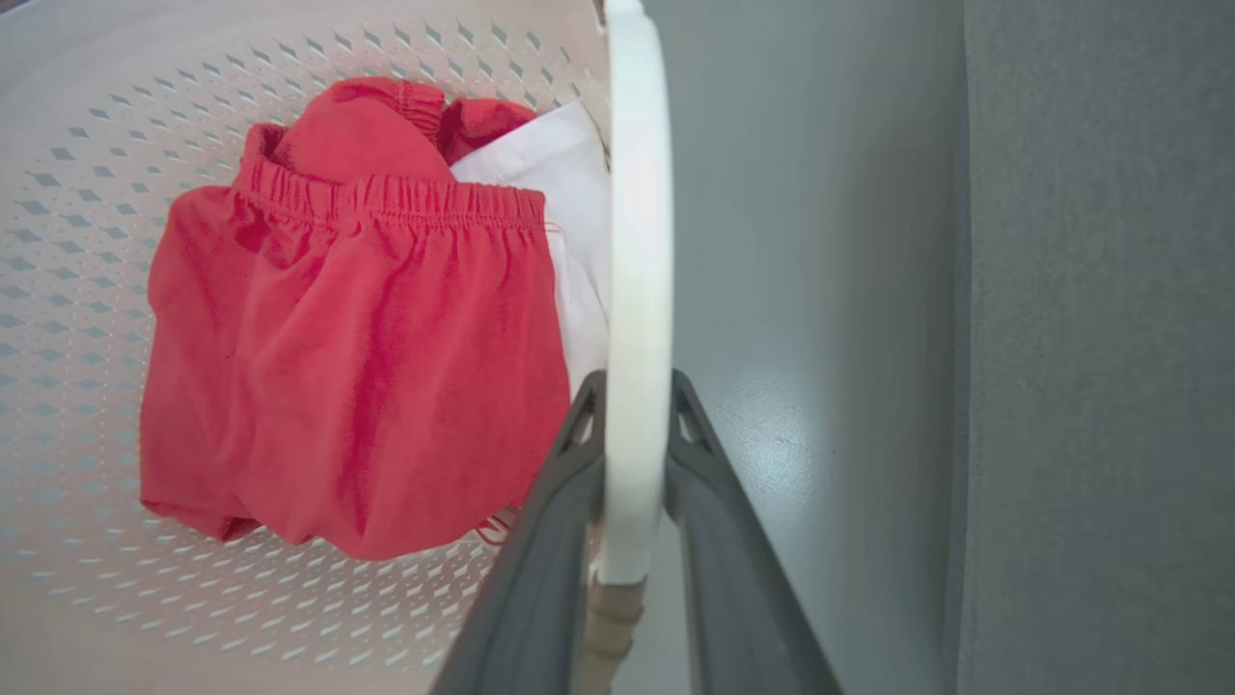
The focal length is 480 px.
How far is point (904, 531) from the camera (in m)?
0.200
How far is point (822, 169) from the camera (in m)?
0.228
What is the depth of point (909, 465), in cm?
20.3
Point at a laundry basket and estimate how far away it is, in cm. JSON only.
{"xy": [165, 119], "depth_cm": 20.0}
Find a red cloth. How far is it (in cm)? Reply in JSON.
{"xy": [358, 392], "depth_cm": 16.1}
